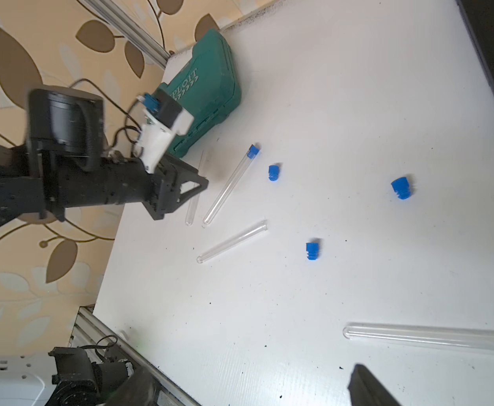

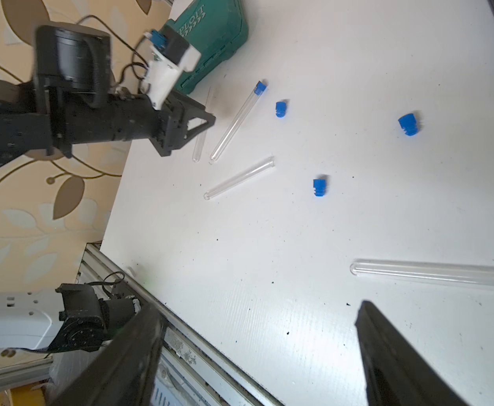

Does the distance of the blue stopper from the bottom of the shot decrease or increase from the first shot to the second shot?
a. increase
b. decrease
a.
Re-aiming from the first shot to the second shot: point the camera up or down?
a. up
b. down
b.
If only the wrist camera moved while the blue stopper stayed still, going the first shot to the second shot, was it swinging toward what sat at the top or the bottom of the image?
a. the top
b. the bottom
b.
